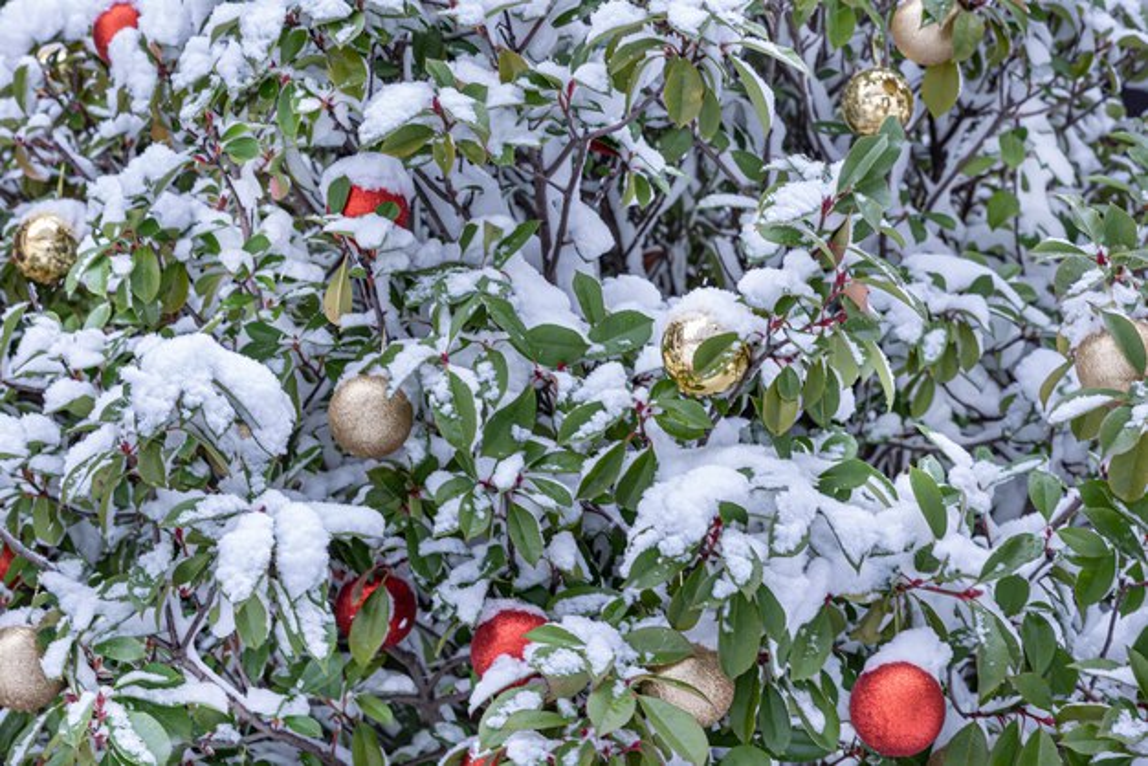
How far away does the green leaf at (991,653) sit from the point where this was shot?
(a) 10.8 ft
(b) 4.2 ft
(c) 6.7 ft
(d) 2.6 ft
(b) 4.2 ft
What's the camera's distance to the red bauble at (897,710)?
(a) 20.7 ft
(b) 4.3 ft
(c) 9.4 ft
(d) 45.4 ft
(b) 4.3 ft
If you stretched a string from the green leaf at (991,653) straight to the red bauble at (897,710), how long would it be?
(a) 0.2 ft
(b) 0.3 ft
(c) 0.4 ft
(b) 0.3 ft
